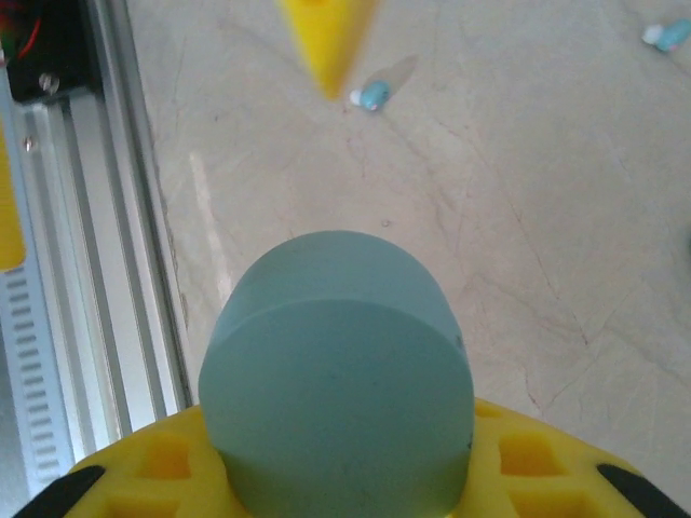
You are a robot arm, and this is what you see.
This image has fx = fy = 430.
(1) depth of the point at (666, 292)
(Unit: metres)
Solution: 0.287 metres
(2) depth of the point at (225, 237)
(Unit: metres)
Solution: 0.318 metres
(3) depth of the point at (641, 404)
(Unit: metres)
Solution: 0.285 metres
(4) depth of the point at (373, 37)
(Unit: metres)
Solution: 0.313 metres
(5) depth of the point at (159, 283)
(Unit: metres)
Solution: 0.321 metres
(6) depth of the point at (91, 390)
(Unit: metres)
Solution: 0.321 metres
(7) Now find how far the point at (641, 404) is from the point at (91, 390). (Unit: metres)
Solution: 0.397 metres
